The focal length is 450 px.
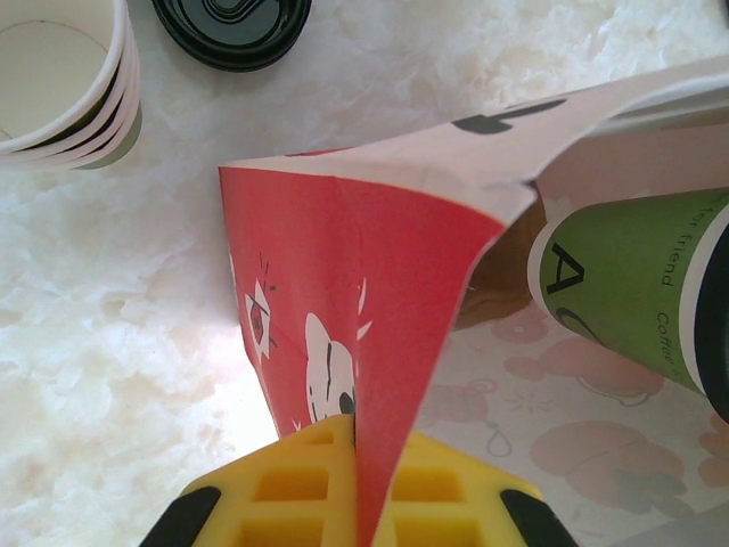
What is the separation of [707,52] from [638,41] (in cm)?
8.6

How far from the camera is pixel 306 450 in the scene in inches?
2.99

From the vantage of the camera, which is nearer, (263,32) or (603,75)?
(263,32)

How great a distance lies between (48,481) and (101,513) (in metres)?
0.039

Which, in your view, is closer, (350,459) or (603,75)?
(350,459)

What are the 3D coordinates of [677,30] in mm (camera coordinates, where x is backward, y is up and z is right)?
(-399, 222, 288)

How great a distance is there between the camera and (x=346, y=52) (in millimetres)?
306

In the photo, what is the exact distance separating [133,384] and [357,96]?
243mm

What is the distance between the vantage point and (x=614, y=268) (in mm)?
163

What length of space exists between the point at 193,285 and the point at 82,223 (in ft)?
0.240

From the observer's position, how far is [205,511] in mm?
59

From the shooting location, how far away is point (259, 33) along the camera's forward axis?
270mm

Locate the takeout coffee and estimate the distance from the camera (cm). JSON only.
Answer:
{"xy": [633, 287], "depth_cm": 15.1}

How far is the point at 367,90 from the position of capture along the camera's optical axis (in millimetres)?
313

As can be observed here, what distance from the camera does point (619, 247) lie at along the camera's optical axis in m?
0.165

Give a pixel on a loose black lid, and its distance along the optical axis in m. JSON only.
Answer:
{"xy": [234, 23], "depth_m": 0.266}

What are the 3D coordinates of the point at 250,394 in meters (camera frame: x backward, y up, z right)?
(-0.312, -0.082, -0.074)

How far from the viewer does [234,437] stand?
0.311 m

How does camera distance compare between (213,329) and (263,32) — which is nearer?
(263,32)
